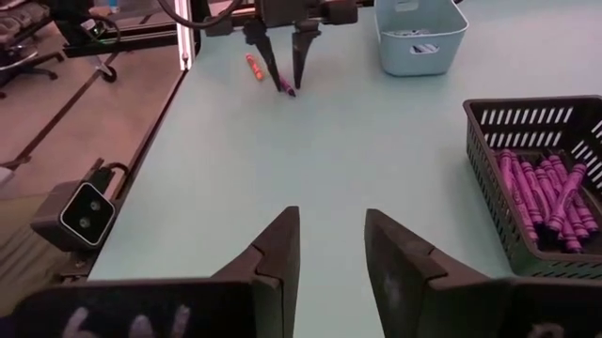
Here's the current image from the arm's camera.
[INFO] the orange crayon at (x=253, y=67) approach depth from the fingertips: 0.395 meters
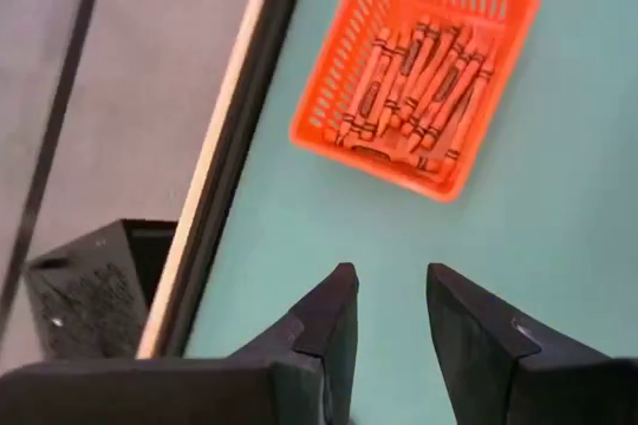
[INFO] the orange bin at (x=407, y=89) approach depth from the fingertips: 0.208 meters
